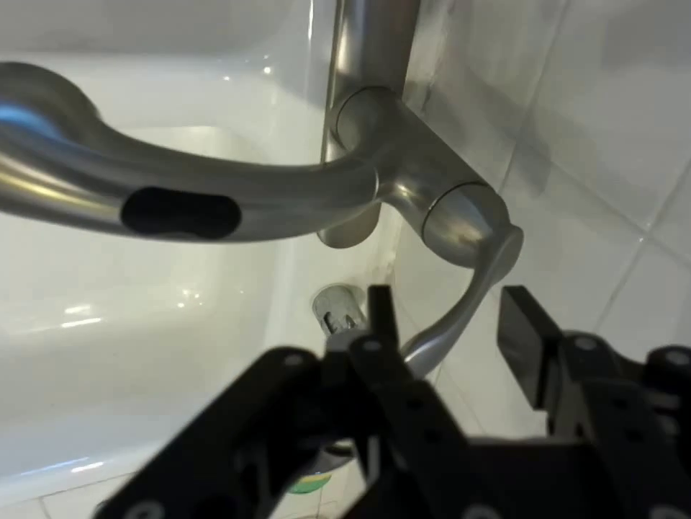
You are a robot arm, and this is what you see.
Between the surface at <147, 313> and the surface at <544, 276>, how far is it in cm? 54.4 centimeters
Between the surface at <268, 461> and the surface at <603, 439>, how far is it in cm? 6.2 centimeters
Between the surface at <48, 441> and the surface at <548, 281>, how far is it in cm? 53.2 centimeters
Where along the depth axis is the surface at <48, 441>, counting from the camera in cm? 56.7 centimeters
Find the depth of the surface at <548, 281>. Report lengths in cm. 33.7 centimeters
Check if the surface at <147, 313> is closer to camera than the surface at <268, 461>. no
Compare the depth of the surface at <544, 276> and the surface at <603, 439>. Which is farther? the surface at <544, 276>
